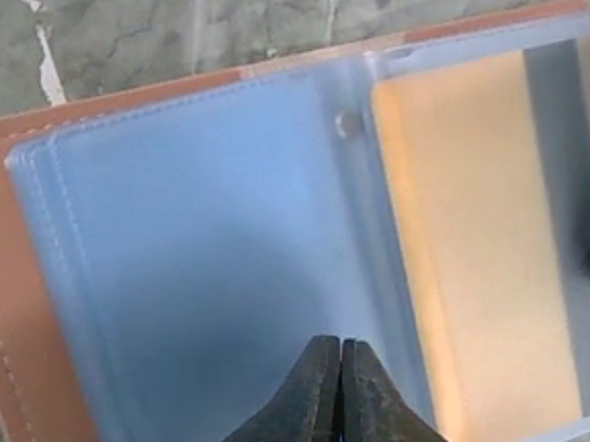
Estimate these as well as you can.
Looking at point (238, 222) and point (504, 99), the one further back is point (504, 99).
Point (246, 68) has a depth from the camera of 15.5 cm.
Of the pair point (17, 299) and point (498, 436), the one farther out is point (498, 436).
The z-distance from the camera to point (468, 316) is 17.3 cm.
